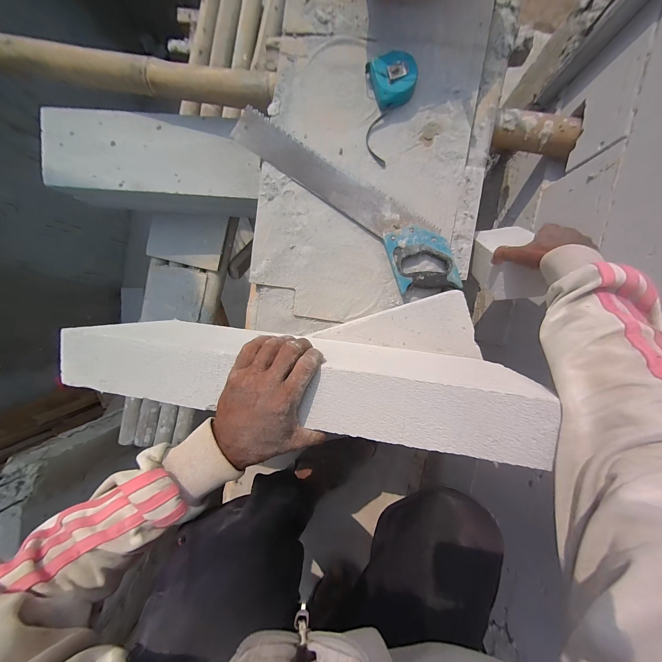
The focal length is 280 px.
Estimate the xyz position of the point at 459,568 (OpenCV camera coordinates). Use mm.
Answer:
(153, 283, 336)

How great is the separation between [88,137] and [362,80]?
0.759 metres

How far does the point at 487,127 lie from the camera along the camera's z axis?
54.4 centimetres

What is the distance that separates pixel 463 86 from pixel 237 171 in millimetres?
558

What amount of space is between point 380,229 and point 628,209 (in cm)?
38.4

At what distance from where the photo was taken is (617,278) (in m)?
0.298

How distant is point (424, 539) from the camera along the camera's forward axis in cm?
35.8

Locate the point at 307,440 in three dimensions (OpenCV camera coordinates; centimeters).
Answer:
(-2.6, 12.3, 31.6)

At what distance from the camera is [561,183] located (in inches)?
23.85

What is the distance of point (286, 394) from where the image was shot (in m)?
0.285

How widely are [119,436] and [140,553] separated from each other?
91.0 centimetres

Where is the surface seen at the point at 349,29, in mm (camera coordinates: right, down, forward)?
(35, -571, 534)

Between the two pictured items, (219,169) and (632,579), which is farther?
(219,169)

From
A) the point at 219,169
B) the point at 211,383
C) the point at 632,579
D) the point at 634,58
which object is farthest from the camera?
the point at 219,169

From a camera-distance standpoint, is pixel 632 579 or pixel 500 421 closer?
pixel 632 579

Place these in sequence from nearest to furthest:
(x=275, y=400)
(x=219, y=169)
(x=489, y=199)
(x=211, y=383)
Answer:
(x=275, y=400)
(x=211, y=383)
(x=219, y=169)
(x=489, y=199)

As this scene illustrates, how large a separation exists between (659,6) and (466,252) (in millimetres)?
461

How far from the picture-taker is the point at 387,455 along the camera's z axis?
0.574m

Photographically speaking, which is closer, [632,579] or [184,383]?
[632,579]

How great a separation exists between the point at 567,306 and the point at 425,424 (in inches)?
8.46

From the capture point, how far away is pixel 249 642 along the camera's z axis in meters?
0.129

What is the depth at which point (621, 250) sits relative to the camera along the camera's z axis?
1.448 ft

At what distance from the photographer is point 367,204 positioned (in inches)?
21.36
